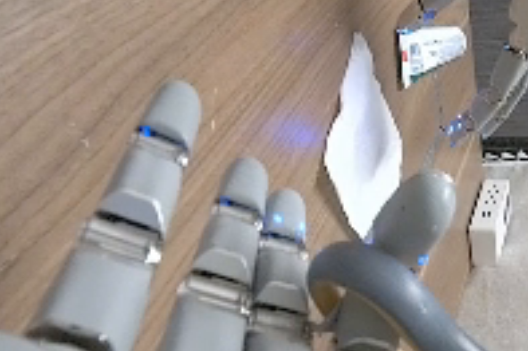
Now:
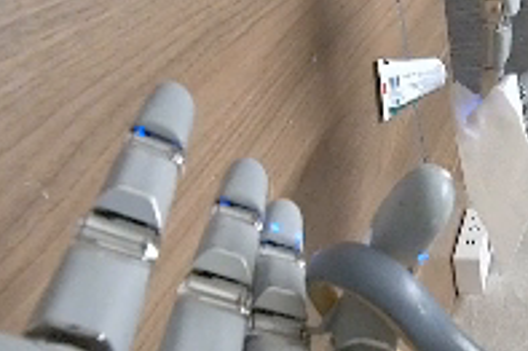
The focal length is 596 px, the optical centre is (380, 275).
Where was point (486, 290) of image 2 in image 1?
[501, 261]
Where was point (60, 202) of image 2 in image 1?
[99, 151]
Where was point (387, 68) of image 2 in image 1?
[407, 36]
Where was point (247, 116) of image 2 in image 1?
[273, 77]
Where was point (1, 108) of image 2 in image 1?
[47, 58]
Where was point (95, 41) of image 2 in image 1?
out of view
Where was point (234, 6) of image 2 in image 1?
out of view
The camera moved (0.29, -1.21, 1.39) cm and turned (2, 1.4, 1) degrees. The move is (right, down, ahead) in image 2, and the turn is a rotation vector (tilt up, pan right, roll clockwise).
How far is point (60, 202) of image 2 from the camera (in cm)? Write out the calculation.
In image 1: (99, 151)
Lens distortion: small, but non-square pixels can throw off triangulation
Depth by eye ≈ 26.7 cm
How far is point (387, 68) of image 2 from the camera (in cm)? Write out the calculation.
In image 1: (407, 36)
Lens distortion: small, but non-square pixels can throw off triangulation
Depth by eye ≈ 63.3 cm
